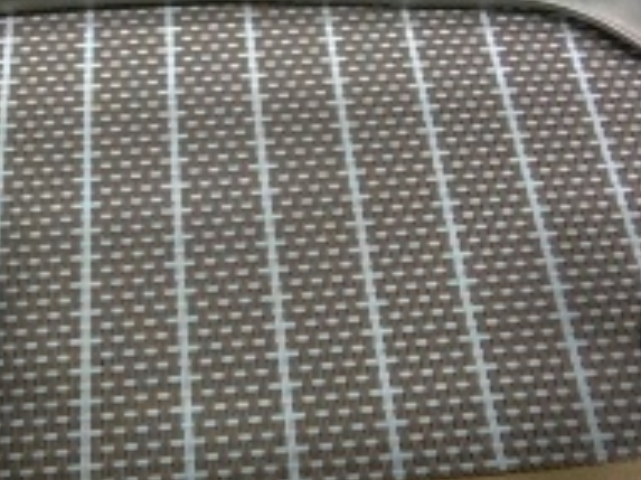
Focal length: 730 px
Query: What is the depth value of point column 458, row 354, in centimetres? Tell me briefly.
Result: From the lens, point column 458, row 354 is about 9.8cm away.
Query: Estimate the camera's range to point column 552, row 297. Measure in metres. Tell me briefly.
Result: From the lens, point column 552, row 297 is about 0.102m away.
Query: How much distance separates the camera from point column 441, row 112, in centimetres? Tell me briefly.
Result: The camera is separated from point column 441, row 112 by 11.0cm.
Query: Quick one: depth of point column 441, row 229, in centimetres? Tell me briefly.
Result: The distance from the camera to point column 441, row 229 is 10.4cm.
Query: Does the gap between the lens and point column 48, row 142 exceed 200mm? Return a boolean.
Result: false
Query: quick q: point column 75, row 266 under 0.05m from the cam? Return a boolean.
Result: false
